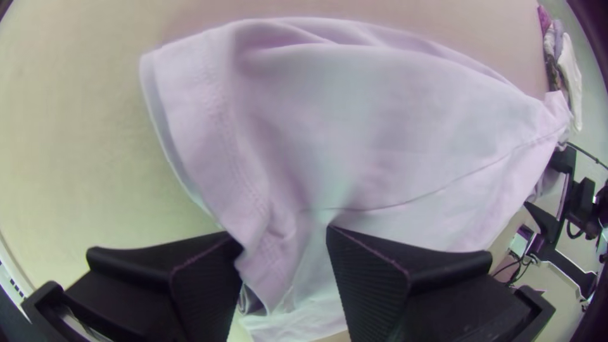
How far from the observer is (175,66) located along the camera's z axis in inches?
2.79

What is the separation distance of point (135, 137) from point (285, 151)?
69 millimetres

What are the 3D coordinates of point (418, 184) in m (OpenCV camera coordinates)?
(0.076, 0.006, 0.112)

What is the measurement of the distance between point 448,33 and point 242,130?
146 mm

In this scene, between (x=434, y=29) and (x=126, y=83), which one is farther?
(x=434, y=29)

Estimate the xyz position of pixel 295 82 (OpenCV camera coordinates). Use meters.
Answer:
(0.003, -0.038, 0.084)

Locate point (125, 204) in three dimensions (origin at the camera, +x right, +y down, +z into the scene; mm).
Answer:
(-84, 15, 89)

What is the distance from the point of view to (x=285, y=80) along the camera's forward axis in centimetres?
8.3

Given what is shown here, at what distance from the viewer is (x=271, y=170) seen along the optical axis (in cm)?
9.4

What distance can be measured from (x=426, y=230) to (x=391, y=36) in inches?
4.91

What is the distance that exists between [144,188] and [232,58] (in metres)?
0.072

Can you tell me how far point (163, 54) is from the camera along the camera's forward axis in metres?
0.069

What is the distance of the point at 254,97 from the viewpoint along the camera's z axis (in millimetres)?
84

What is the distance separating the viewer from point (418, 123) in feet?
0.326

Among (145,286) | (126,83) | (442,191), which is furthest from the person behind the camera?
(442,191)

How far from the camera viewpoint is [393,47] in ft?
0.282

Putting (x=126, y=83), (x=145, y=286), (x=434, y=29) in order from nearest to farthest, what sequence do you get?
(x=145, y=286) < (x=126, y=83) < (x=434, y=29)

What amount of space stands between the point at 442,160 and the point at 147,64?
6.46 inches

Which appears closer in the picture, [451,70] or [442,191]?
[451,70]

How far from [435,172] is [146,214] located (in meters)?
0.165

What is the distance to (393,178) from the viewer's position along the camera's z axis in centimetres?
10.7

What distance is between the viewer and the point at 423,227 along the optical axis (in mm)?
125

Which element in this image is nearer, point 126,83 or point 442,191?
point 126,83
